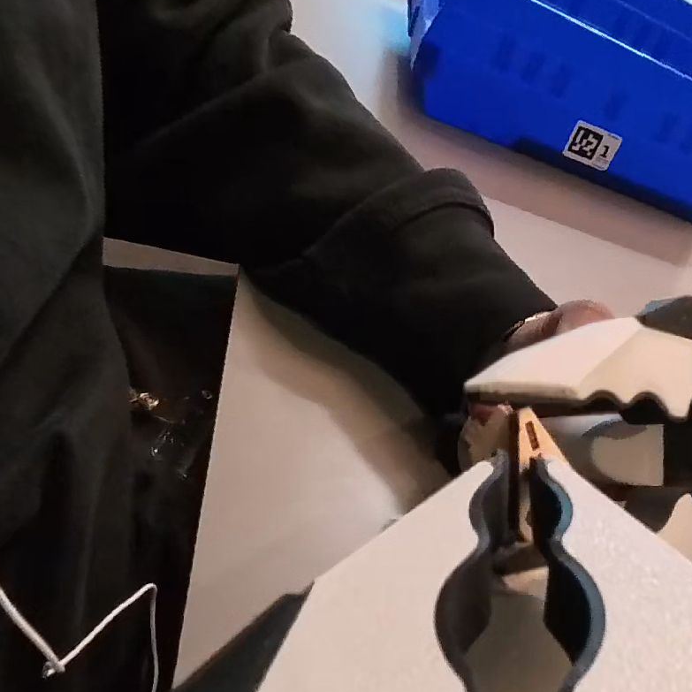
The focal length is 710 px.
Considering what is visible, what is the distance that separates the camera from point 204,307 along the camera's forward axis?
453 mm

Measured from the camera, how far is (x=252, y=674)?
8.1 cm

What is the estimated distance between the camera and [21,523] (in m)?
0.238

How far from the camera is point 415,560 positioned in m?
0.098

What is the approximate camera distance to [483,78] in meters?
0.570

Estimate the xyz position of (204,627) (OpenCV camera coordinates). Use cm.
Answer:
(-4.9, 9.9, 25.2)

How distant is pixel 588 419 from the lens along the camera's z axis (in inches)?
9.10

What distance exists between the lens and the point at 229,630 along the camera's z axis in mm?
254

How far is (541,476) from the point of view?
4.62 inches

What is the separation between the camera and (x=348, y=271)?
14.20 inches
